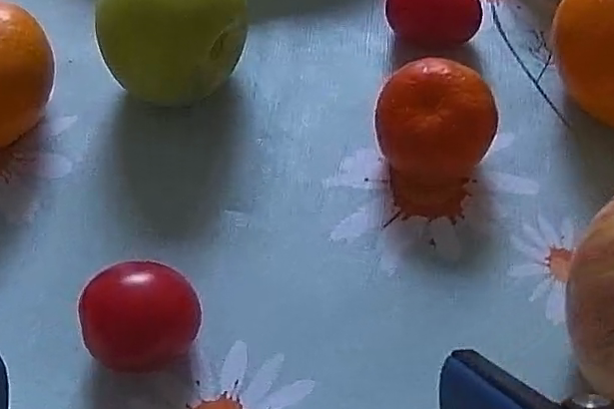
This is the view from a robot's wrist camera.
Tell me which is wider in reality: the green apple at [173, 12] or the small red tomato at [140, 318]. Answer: the green apple
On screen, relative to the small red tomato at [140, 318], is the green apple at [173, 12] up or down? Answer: up
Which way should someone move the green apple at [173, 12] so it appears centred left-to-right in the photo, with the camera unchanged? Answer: right
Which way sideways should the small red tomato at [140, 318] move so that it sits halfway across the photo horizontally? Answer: right
